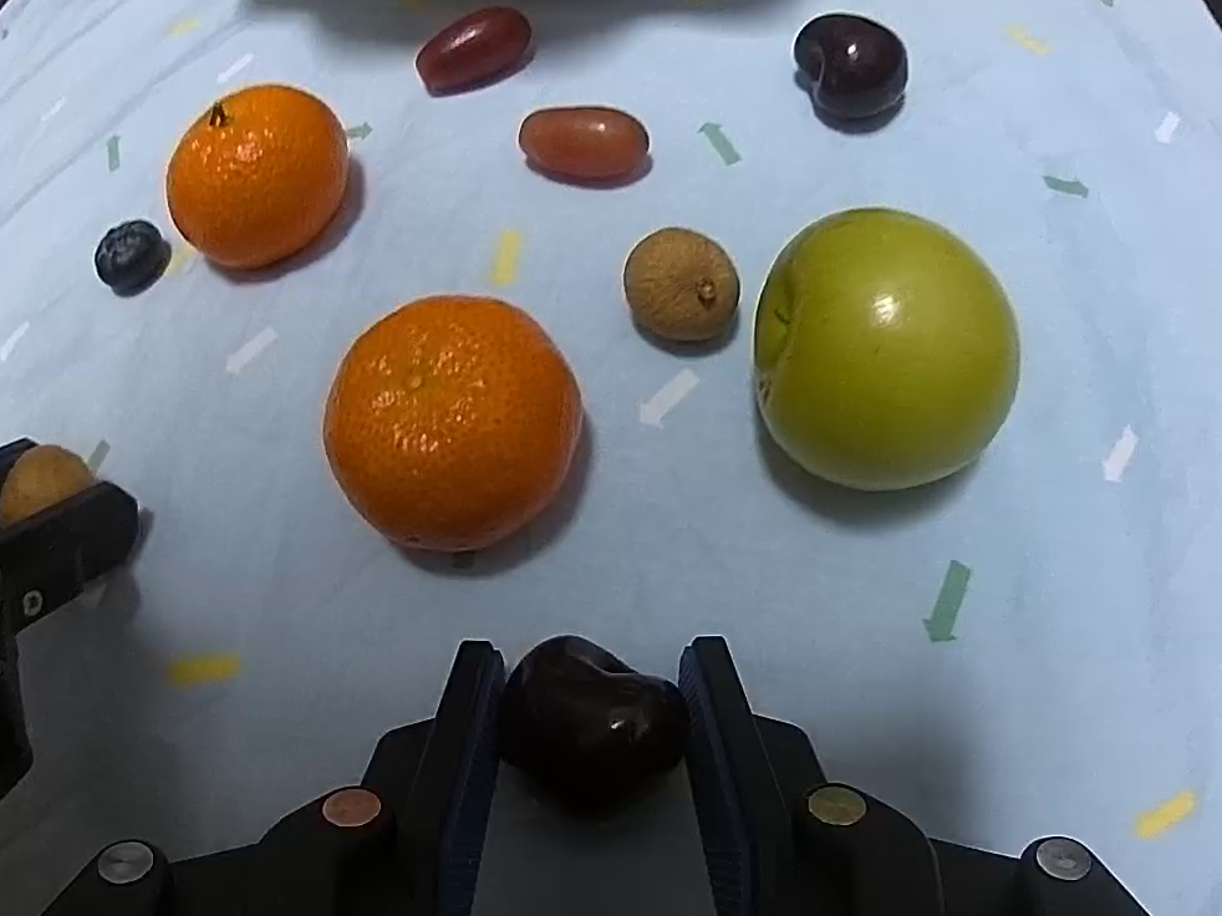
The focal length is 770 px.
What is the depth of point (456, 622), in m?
0.14
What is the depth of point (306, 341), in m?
0.17
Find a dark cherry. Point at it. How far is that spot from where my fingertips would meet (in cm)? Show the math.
Where the fingertips would meet: at (596, 673), depth ≈ 12.9 cm
Dark cherry: at (595, 719), depth ≈ 10.5 cm
Forward = object depth - fingertip depth = 10.5 - 12.9 = -2.4 cm
Right of the fingertips ≈ 0.0 cm
Down from the fingertips ≈ 0.0 cm
Total distance = √(forward² + right² + down²) = √((-2.4)² + 0.0² + 0.0²) = 2.4 cm
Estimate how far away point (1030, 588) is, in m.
0.13
